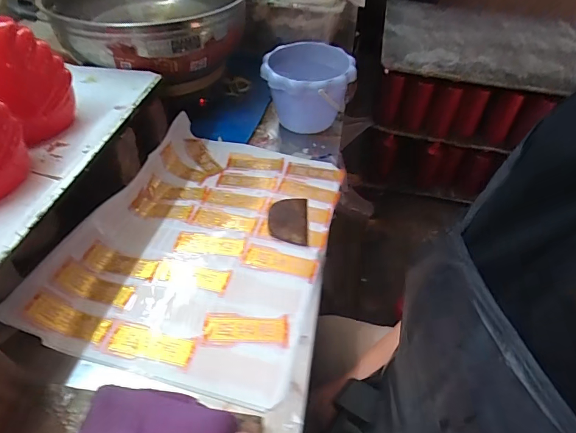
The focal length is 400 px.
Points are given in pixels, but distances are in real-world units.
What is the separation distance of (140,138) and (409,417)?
465 millimetres

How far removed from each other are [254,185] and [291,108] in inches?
6.39

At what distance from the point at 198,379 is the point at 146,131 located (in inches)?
13.42

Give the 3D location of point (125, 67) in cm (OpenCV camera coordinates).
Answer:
(-23.9, -21.9, 58.1)

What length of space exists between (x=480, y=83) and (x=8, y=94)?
1.149 m

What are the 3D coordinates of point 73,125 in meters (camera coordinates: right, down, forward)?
(-0.266, -0.113, 0.491)

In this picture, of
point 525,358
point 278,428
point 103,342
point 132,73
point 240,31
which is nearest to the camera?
point 525,358

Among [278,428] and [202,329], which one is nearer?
[278,428]

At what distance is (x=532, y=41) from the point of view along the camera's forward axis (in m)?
1.332

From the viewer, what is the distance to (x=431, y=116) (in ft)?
4.424

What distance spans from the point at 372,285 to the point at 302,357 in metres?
0.745

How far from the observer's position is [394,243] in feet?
4.419

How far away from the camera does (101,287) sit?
1.556 ft

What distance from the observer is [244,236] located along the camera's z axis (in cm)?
53.6

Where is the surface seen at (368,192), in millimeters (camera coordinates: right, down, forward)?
(290, -86, 1421)

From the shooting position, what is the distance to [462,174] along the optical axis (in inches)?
54.53

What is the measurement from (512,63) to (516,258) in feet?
3.973

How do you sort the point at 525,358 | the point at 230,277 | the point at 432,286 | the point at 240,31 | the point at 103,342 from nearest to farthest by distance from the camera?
the point at 525,358 < the point at 432,286 < the point at 103,342 < the point at 230,277 < the point at 240,31

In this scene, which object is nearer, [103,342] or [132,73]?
[103,342]

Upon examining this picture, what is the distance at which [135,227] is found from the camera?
21.43 inches

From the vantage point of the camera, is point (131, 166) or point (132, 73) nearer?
point (131, 166)

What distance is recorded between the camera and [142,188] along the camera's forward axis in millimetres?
561

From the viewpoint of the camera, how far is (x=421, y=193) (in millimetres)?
1435
